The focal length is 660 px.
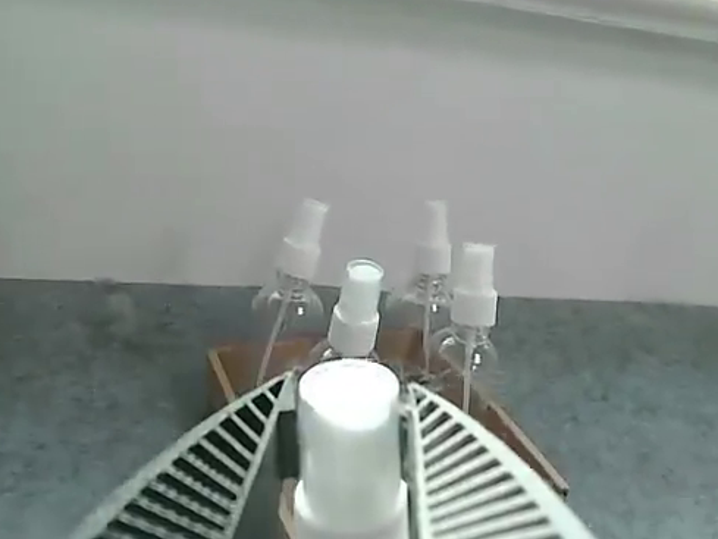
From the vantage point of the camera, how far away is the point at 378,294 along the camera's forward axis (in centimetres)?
30.4

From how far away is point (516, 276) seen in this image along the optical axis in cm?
59.2

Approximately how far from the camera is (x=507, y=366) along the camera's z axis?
0.509 meters

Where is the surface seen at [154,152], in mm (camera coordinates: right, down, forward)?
(-145, -83, 466)

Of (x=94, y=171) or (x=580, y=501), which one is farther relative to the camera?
(x=94, y=171)

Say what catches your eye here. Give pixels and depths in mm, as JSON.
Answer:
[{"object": "pale wall", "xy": [144, 132], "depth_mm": 458}]

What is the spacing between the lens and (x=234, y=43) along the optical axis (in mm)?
440

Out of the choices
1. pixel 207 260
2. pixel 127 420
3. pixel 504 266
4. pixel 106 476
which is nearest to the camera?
pixel 106 476

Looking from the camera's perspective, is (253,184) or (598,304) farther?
(598,304)

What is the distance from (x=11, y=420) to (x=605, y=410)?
390 mm

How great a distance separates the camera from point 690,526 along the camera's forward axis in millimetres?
392

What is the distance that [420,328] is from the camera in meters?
0.396

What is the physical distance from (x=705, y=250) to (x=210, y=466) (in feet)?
2.048

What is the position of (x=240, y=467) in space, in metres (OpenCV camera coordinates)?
(-0.019, 0.031, 0.103)

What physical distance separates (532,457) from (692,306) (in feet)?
1.245

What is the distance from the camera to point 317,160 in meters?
0.499

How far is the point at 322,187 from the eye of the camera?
0.511 metres

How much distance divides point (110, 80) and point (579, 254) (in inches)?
16.00
